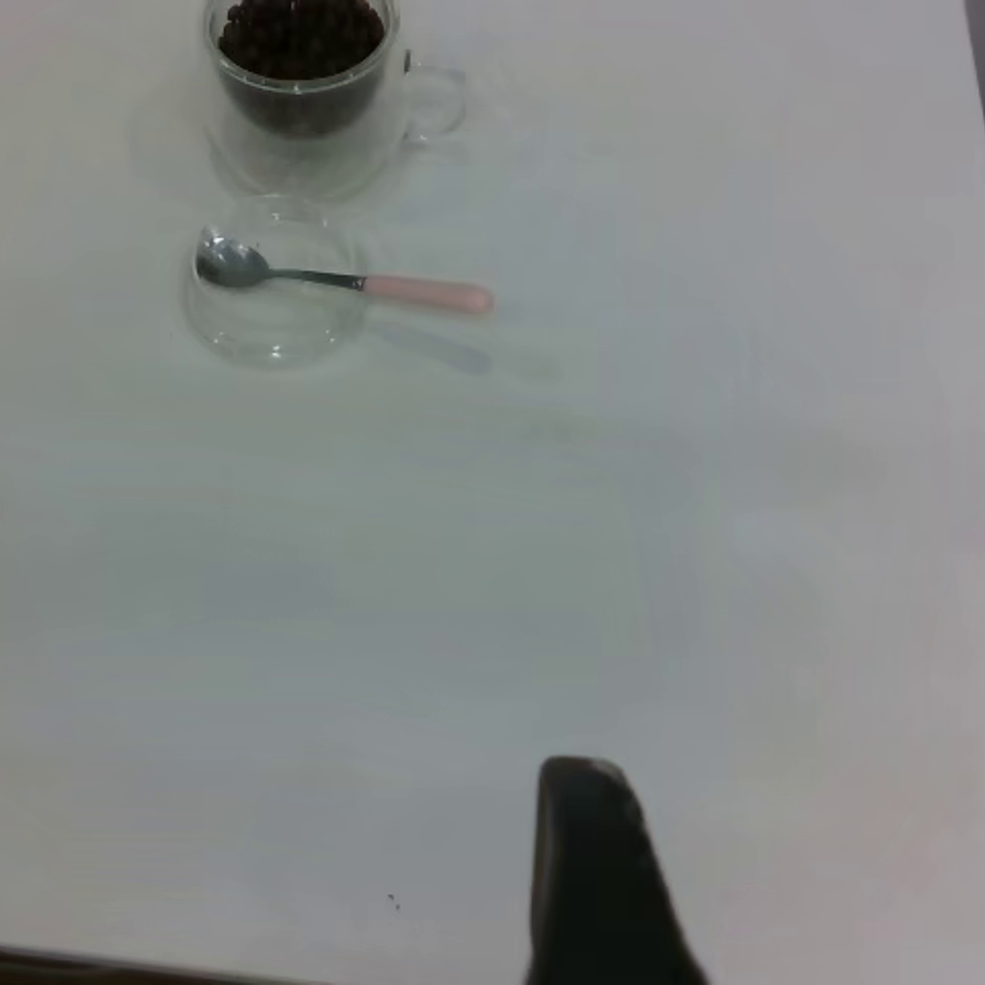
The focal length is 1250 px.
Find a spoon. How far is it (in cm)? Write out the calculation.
Position in the image: (226, 261)
Opposite edges: (198, 253), (475, 313)
Apparent size = sqrt((475 - 198)**2 + (313 - 253)**2) = 283 px
Physical size ~ 13.0 cm
Depth = focal length * physical size / apparent size = 1250 * 13.0 / 283 = 57.4 cm
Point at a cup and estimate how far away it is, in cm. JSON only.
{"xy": [314, 138], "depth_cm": 56.9}
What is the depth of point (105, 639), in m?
0.49
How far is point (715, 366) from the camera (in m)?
0.55
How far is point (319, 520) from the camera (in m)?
0.52
